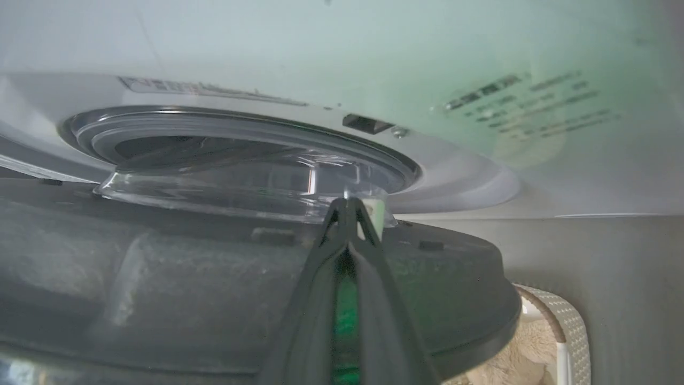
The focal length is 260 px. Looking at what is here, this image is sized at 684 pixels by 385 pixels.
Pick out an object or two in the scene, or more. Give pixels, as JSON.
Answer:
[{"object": "white washing machine", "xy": [321, 43]}, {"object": "washing machine door", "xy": [160, 277]}]

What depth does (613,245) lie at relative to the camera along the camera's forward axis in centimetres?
37.6

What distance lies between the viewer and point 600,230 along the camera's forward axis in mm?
391

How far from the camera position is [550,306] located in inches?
12.40

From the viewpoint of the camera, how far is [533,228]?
46.1cm

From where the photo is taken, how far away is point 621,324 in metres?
0.36

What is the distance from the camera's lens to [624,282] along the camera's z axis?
36.0cm

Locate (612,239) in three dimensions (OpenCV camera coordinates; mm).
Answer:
(412, 77, 378)

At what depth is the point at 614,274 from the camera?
0.37 meters

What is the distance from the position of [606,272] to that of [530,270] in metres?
0.10

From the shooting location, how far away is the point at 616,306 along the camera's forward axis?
1.194 feet

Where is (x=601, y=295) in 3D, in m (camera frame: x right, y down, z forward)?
(0.401, 0.163, 0.380)
